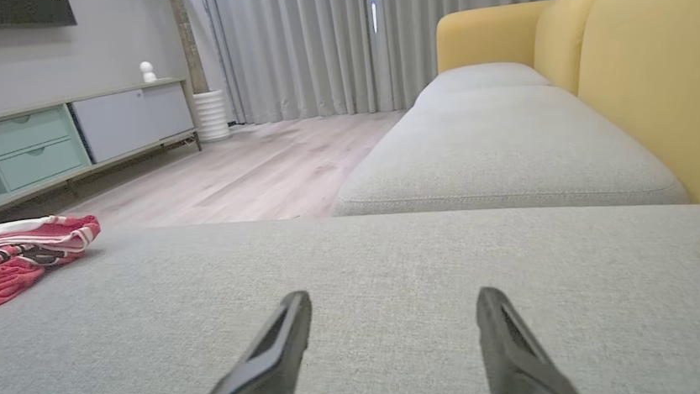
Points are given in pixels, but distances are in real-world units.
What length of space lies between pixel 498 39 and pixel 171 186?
208.8 centimetres

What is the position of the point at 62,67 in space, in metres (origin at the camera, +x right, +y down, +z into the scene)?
(-1.652, -0.731, 2.652)

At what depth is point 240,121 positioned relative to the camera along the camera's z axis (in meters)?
4.254

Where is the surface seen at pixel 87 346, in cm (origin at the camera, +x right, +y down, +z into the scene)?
(-19.4, 11.0, 30.6)

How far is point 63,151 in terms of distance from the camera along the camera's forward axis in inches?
87.42

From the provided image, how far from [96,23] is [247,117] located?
1.498 metres

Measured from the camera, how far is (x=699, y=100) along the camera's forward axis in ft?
1.957

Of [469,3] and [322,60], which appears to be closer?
[469,3]

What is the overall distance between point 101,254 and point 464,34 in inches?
105.00

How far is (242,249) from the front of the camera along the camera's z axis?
431 millimetres

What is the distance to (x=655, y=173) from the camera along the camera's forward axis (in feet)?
1.935

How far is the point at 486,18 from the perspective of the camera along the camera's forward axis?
104.20 inches

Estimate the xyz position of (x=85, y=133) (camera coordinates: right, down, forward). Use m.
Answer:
(-1.365, -0.314, 2.330)

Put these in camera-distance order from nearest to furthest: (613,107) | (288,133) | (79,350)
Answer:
(79,350), (613,107), (288,133)

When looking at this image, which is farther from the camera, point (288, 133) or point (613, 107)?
point (288, 133)

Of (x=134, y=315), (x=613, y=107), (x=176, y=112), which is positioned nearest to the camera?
(x=134, y=315)

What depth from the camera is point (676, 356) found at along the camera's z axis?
0.661 ft

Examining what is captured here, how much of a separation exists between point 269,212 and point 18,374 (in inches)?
56.65

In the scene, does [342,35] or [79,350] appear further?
[342,35]

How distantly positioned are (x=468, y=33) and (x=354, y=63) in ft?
4.333

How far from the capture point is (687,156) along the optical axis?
61.1 centimetres

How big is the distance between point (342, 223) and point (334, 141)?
2.433 metres

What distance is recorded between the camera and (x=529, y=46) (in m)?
2.561
